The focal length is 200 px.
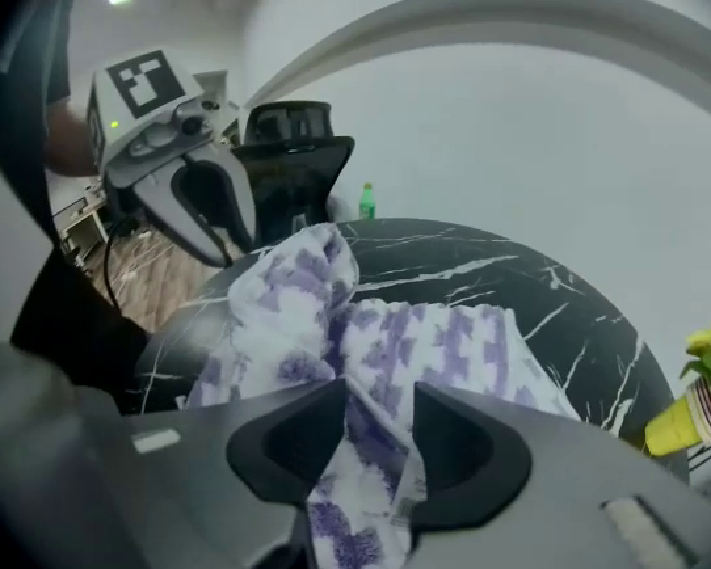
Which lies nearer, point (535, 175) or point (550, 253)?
point (535, 175)

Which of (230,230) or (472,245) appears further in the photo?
(472,245)

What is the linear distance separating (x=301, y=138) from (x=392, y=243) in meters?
0.536

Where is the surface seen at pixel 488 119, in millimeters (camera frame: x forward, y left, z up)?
(465, -433, 569)

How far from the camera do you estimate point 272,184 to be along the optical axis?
710 mm

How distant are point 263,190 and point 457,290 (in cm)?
78.4

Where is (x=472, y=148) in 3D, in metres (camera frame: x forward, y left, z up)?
(0.559, -0.411, 0.499)

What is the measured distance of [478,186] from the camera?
0.609 metres

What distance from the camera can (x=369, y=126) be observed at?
88.5 centimetres

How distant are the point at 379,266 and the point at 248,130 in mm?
679

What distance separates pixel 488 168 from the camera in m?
0.547

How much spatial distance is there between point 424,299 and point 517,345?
12.3 cm

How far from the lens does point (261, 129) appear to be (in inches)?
21.00

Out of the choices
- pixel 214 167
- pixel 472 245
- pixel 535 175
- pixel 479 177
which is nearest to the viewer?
pixel 214 167

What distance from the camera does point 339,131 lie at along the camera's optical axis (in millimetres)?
1073

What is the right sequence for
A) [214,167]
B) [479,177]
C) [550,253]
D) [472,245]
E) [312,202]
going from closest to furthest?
1. [214,167]
2. [472,245]
3. [550,253]
4. [479,177]
5. [312,202]

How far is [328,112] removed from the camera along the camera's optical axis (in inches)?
23.80

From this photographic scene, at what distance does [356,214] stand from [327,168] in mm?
514

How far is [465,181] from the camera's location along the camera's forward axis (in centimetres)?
64.1

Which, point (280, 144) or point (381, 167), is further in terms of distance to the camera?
point (381, 167)

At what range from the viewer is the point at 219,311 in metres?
0.235

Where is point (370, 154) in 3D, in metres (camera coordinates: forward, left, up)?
(0.963, -0.067, 0.709)

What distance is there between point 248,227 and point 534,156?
0.774 metres
